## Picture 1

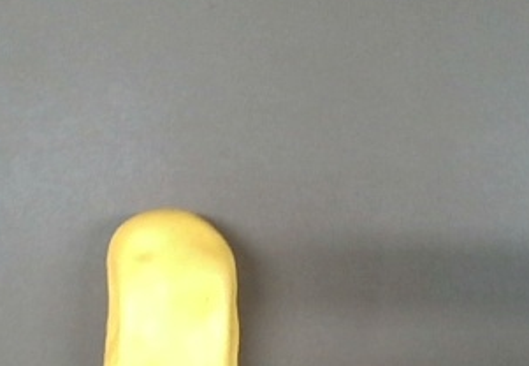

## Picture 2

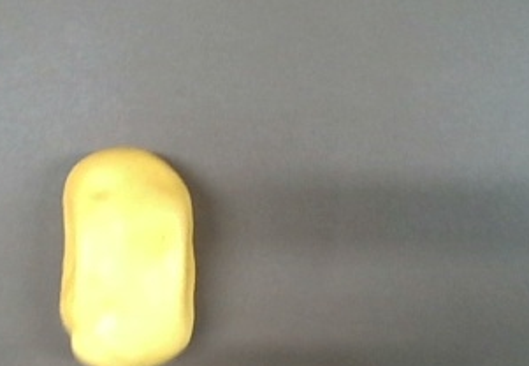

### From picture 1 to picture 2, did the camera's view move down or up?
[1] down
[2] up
1

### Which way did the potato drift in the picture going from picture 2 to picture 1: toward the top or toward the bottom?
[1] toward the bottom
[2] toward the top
1

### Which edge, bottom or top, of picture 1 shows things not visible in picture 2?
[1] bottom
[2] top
2

